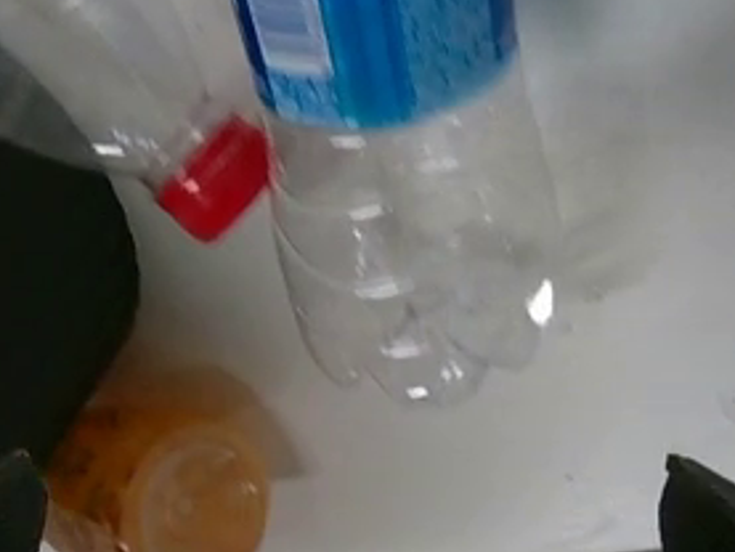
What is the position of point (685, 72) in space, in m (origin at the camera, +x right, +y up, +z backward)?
(0.071, 0.045, -0.234)

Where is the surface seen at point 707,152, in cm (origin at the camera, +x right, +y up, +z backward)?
(8.0, 2.9, -24.5)

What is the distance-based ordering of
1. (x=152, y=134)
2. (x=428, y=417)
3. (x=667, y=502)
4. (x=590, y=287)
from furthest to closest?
(x=428, y=417)
(x=590, y=287)
(x=152, y=134)
(x=667, y=502)

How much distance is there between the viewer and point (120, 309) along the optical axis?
35.6 cm

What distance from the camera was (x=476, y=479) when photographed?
1.191 feet

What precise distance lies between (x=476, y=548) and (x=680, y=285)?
0.161 m

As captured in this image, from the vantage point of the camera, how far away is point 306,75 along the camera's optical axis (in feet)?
0.651

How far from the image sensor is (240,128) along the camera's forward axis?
0.854 feet

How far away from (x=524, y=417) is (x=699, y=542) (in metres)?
0.205

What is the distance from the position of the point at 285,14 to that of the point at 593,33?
80mm

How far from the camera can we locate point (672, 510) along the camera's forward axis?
138 millimetres

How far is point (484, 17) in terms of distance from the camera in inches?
7.64

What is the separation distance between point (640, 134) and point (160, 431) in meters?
0.194

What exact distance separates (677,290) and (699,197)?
3.1 centimetres

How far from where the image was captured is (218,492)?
366 mm

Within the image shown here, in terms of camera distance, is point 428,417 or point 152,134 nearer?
point 152,134

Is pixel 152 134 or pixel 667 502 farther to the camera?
pixel 152 134

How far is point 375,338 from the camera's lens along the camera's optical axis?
0.819 ft

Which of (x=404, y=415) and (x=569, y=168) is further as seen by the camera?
(x=404, y=415)

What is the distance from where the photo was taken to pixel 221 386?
0.382 metres

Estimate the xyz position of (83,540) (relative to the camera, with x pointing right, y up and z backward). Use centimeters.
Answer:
(-9.9, -9.2, -35.9)

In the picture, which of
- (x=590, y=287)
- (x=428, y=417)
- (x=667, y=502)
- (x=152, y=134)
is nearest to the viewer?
(x=667, y=502)
